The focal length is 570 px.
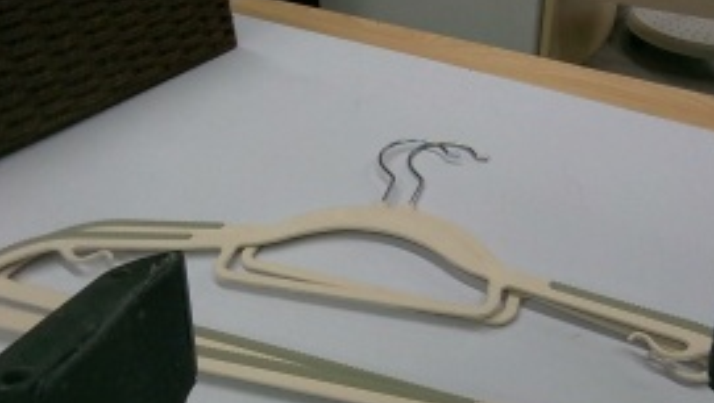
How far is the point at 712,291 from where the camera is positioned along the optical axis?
10.64 inches

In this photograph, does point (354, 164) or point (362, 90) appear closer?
point (354, 164)

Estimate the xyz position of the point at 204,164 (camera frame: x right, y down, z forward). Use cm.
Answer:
(-10.5, -2.5, 41.0)

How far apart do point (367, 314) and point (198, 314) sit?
0.283 feet

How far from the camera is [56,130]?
0.46 m

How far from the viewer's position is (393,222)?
0.34 m

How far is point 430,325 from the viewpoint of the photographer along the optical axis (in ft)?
0.90

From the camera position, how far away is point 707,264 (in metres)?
0.28

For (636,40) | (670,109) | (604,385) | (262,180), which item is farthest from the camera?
(636,40)

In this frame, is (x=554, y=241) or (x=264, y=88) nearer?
(x=554, y=241)

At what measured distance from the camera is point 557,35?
1.56 metres

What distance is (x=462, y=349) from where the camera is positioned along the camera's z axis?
26.0 centimetres

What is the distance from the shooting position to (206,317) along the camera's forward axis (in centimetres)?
29.4

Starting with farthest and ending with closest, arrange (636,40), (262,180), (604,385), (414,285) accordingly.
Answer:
(636,40), (262,180), (414,285), (604,385)

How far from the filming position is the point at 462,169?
0.38 meters

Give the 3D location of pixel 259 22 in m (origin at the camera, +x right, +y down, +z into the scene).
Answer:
(-0.101, -0.189, 0.626)

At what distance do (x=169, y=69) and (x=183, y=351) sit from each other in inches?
18.80

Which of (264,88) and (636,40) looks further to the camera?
(636,40)

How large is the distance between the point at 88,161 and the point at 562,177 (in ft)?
1.08

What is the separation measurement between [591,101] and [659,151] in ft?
0.26

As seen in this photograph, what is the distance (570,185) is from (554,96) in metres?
0.12

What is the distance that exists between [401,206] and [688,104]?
0.908 ft

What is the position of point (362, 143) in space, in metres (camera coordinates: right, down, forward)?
(0.005, -0.041, 0.414)
